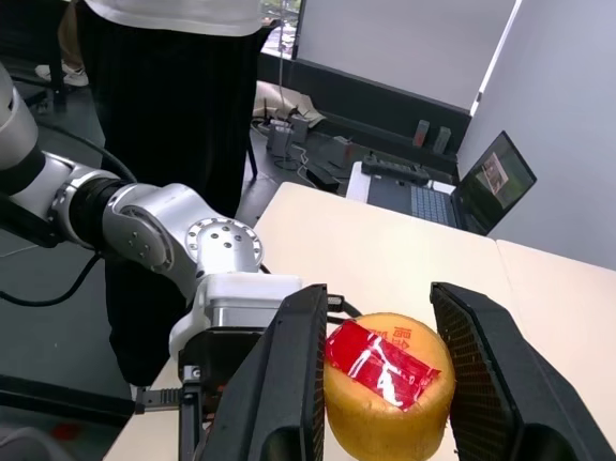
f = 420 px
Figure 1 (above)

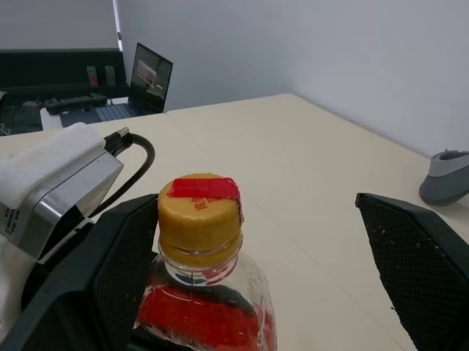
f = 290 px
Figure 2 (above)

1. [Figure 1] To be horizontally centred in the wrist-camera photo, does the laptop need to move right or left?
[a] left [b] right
[a]
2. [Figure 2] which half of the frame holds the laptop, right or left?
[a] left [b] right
[a]
